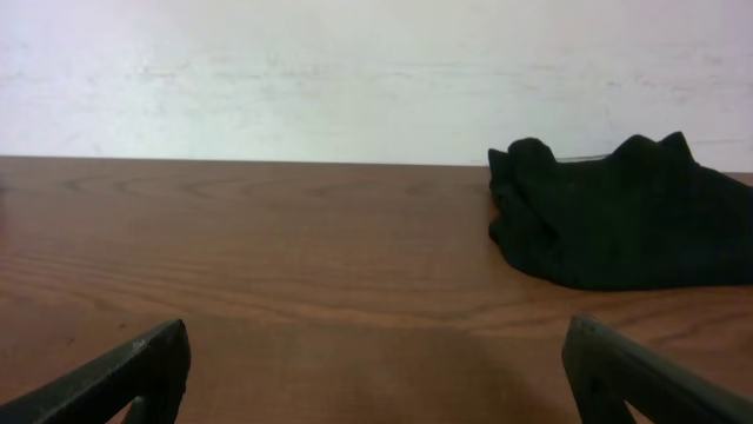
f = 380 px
Q1. hmm, the garment at (631,222)... left of my hand or right?
A1. Right.

Q2. how far till the fingertips are even with the garment at (631,222)
A2. Approx. 0.274 metres.

